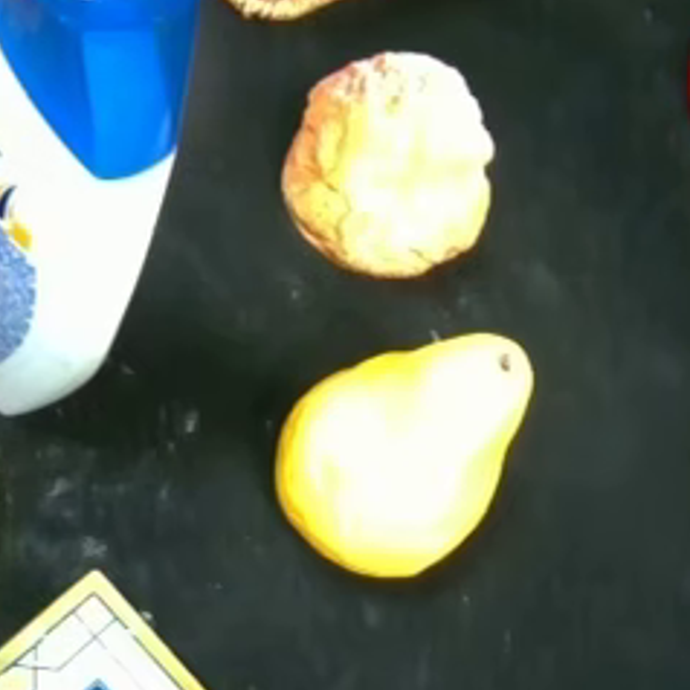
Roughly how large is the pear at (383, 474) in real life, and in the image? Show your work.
True span ≈ 7.3 cm
Edges: (348, 569), (431, 346)
Span in pixels = √((431 - 348)² + (569 - 346)²) = 238 px
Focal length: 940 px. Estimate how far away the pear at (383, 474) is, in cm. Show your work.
Distance from the camera = focal length · true span / span in pixels = 940 · 7.3 / 238 = 28.8 cm
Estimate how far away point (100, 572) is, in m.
0.270
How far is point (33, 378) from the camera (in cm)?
26.1
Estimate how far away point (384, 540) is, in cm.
28.2
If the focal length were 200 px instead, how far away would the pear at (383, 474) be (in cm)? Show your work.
Distance from the camera = focal length · true span / span in pixels = 200 · 7.3 / 238 = 6.1 cm
